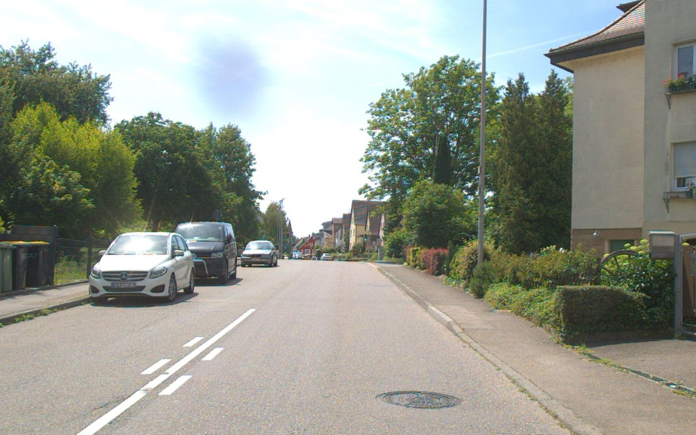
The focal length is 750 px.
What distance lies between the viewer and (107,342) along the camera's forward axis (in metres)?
10.6

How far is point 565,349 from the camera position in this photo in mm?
10608

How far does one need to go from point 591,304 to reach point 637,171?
50.1 feet

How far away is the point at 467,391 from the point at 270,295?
41.2 feet

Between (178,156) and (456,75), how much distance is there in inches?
944

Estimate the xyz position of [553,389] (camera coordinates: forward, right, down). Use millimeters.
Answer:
(7178, 1983, 1582)

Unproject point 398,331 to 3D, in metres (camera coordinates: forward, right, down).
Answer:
(12.14, 0.82, 1.77)

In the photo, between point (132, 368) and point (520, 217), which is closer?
point (132, 368)

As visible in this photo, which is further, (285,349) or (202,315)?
(202,315)

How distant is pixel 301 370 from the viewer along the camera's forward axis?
8.38 metres

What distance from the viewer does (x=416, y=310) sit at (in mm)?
16230

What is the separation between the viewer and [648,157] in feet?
81.9

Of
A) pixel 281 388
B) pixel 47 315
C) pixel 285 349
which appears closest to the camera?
pixel 281 388

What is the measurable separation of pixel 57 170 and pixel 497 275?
63.3ft

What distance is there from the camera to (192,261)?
20.1m

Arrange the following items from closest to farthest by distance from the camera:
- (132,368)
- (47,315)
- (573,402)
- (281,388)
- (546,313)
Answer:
1. (573,402)
2. (281,388)
3. (132,368)
4. (546,313)
5. (47,315)

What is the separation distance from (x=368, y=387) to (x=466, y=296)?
11432mm

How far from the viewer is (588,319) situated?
37.3 ft

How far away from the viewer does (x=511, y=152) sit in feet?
146

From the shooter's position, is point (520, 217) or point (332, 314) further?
point (520, 217)

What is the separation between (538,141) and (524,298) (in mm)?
31400

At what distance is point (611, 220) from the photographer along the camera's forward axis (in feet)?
85.9

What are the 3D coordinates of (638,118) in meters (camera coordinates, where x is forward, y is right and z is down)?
(25.74, 10.05, -3.25)
